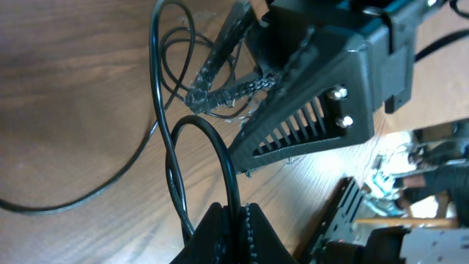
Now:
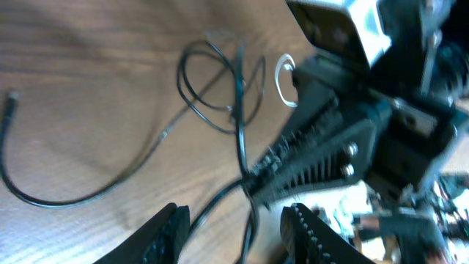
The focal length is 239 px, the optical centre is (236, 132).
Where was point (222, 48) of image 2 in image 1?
[203, 30]
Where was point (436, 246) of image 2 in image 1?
out of view
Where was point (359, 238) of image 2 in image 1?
[406, 200]
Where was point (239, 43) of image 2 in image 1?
[223, 21]
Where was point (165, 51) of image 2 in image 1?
[140, 47]
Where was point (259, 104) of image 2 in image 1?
hidden
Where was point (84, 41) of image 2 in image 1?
[49, 55]
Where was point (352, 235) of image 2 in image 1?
[396, 198]
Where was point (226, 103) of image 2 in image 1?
hidden
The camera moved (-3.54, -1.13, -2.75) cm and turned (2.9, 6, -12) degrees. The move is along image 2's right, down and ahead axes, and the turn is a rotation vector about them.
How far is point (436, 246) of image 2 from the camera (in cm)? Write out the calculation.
Same point in image 1: out of view, so can't triangulate
Depth ≈ 137.6 cm
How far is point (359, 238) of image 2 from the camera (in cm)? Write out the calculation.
Same point in image 1: (406, 200)
Lens distortion: small
With the camera's turn undone = (406, 200) rotated by (-2.9, -6, 12) degrees = (356, 239)
Parallax in x = 356 - 359 = -3 px, too small to triangulate
Depth ≈ 169.9 cm
